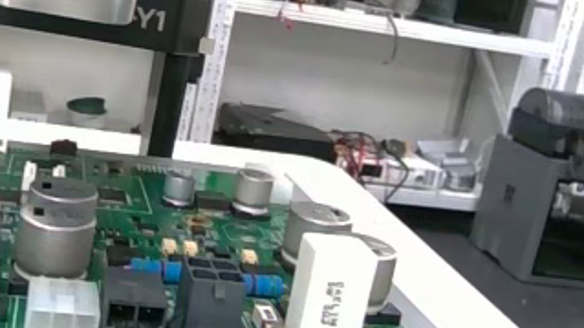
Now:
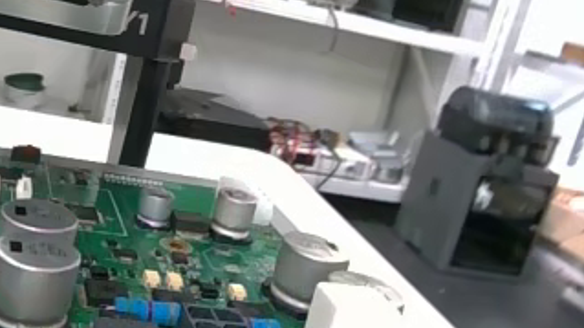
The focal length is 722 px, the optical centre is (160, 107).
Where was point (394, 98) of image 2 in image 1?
[463, 104]
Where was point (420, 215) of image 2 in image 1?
[496, 223]
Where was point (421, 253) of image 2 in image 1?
[500, 263]
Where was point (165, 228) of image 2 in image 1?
[188, 206]
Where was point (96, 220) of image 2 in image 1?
[124, 201]
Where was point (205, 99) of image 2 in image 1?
[267, 115]
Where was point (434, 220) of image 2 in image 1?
[511, 227]
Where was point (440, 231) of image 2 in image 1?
[517, 238]
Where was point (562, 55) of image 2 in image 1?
out of view
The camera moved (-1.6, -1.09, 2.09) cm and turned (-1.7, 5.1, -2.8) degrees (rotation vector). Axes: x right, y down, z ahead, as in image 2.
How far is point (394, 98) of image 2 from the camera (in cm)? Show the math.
In image 1: (463, 104)
Lens distortion: small
Corrected for the turn = (463, 104) rotated by (1.7, -5.1, 2.8) degrees = (390, 96)
Shift in x = 390 − 394 = -4 px, too small to triangulate
Depth by eye ≈ 321.3 cm
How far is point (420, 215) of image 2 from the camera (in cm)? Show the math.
In image 1: (496, 223)
Lens distortion: small
Corrected for the turn = (496, 223) rotated by (1.7, -5.1, 2.8) degrees = (414, 211)
Shift in x = 414 − 420 = -6 px, too small to triangulate
Depth by eye ≈ 286.1 cm
